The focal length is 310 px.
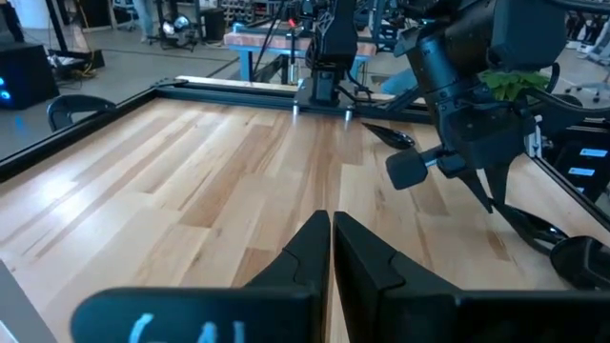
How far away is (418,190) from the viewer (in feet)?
1.371

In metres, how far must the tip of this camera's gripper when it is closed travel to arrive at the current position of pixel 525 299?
0.076

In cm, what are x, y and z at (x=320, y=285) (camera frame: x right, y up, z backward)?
(0.3, -2.1, -5.9)

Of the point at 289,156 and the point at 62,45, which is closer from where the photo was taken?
the point at 289,156

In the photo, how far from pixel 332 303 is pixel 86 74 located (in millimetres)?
4384

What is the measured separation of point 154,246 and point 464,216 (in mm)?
348

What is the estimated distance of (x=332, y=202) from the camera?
383 millimetres

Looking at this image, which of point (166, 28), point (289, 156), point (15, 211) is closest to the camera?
point (15, 211)

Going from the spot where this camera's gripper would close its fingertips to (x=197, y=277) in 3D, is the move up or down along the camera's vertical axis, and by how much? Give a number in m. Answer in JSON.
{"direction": "down", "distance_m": 0.073}

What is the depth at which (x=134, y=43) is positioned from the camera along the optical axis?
17.439 ft

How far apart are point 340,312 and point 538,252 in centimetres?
23.0

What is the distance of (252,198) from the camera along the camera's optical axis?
0.379m

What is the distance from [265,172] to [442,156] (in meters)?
0.228

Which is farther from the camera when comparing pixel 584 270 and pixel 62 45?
pixel 62 45

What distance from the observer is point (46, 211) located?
1.102 feet

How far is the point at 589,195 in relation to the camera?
0.636 metres

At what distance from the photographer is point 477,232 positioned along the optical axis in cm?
34.7

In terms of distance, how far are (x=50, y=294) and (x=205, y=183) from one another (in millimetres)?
192

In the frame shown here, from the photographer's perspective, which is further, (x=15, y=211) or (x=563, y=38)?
(x=15, y=211)

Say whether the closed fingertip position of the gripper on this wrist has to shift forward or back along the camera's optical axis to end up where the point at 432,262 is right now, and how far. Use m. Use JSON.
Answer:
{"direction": "forward", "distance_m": 0.195}

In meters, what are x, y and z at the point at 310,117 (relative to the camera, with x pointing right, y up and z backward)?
(0.006, 0.114, -0.629)

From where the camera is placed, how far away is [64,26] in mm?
3794

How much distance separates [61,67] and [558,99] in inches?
177.08

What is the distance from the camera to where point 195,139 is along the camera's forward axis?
0.514m

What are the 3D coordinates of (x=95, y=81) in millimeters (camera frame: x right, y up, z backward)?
(-2325, 1018, -3361)

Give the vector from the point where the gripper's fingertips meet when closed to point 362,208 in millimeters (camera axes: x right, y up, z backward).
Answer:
(57, -23, -267)

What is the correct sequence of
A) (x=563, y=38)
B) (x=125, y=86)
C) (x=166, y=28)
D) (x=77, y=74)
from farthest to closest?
(x=166, y=28) → (x=77, y=74) → (x=125, y=86) → (x=563, y=38)
